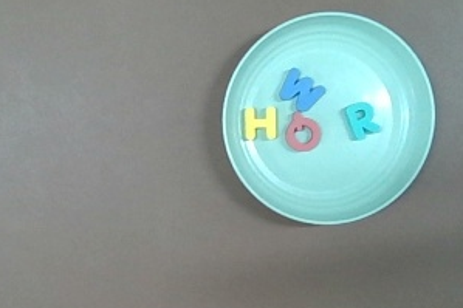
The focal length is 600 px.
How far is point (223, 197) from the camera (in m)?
0.605
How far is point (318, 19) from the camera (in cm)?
56.3
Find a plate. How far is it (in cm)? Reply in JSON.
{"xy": [329, 102], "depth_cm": 58.6}
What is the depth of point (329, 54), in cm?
58.1
